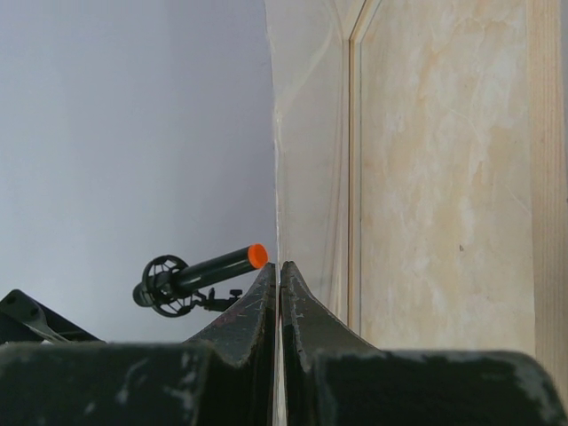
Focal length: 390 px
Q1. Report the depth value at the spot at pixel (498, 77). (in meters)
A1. around 0.169m

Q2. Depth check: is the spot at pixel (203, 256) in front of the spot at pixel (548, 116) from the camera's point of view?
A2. no

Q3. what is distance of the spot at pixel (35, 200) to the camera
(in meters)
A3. around 0.713m

